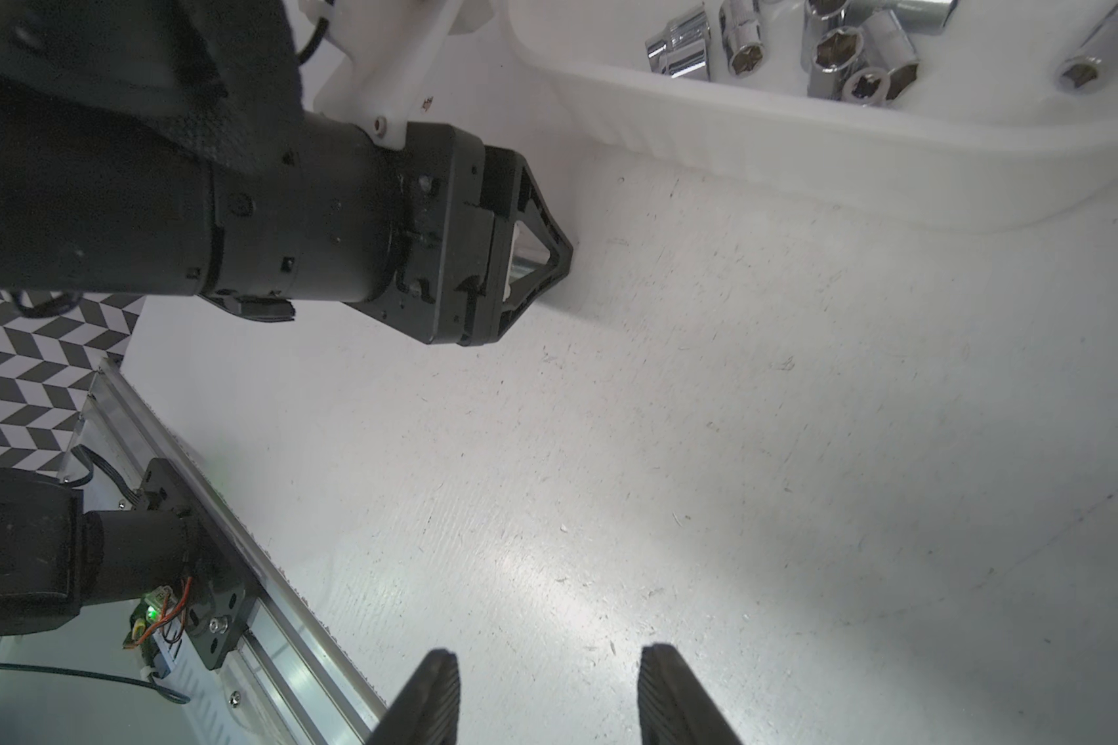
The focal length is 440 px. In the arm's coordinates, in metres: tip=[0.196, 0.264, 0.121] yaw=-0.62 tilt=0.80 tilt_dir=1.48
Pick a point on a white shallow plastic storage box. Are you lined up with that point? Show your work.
White shallow plastic storage box: pixel (989, 151)
Going straight down, the gripper lands at: (638, 583)
Offset right in the image ≈ 0.104 m
Offset up in the image ≈ 0.111 m
Image right, in the arm's axes = (cos(yaw), sin(yaw)) = (cos(-0.62), sin(-0.62)) = (0.814, -0.581)
Image up, in the arm's axes = (-sin(yaw), cos(yaw)) = (0.581, 0.814)
Move = offset right × image right + offset up × image up = 0.104 × (0.814, -0.581) + 0.111 × (0.581, 0.814) = (0.149, 0.030) m
Goal = tip + move = (0.196, 0.264) + (0.149, 0.030) = (0.345, 0.294) m
Distance to move = √(0.149² + 0.030²) = 0.152 m
Lined up (within 0.02 m)? 0.152 ≥ 0.02, so no
